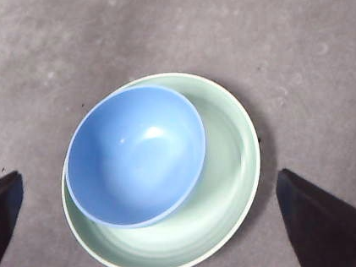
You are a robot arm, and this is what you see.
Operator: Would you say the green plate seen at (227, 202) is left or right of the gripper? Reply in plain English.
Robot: Right, no doubt.
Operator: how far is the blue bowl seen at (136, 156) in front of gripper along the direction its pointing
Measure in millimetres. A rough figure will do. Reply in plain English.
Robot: That'd be 243 mm.
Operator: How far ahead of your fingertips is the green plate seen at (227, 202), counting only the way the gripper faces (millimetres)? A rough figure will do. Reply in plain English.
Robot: About 179 mm.
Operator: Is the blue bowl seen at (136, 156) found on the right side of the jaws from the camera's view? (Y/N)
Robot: N
